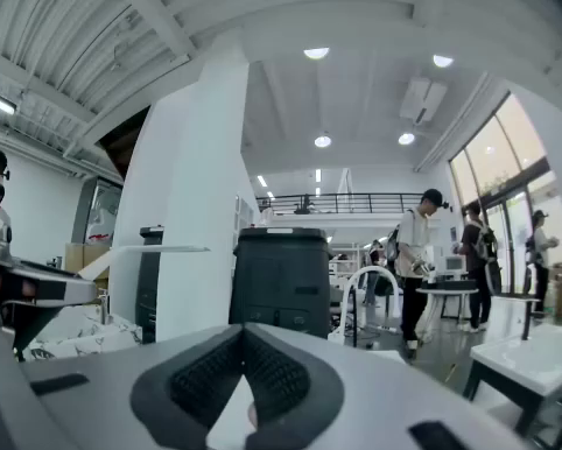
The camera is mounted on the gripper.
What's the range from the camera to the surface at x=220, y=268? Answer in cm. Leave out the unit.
67.2

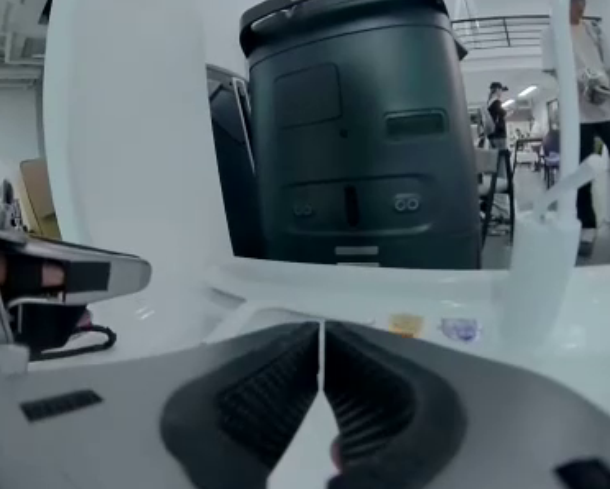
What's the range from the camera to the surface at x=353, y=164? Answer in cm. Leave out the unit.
47.9

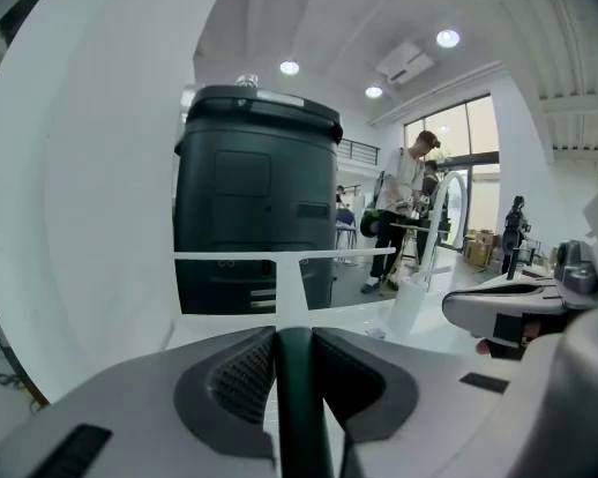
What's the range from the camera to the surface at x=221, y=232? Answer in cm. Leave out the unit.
45.0

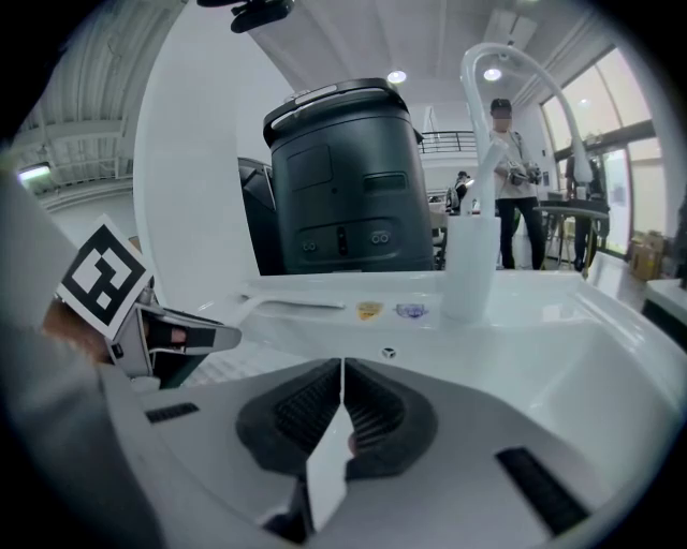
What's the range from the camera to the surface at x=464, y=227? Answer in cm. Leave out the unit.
13.0

